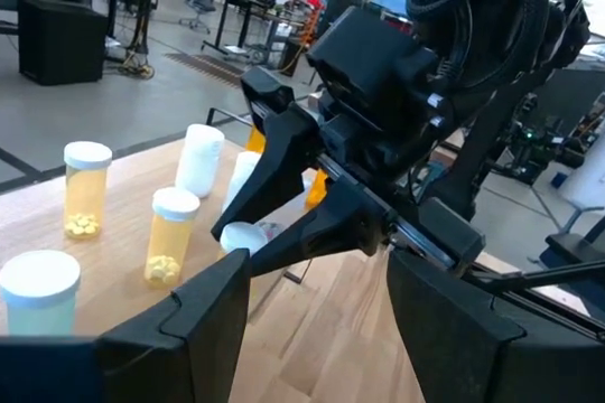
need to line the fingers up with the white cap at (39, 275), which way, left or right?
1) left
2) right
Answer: 1)
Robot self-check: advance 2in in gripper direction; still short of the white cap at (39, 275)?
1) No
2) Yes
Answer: 1)
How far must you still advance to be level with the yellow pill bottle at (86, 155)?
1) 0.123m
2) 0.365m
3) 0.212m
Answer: 1)
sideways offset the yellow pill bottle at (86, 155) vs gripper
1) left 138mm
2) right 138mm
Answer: 1)
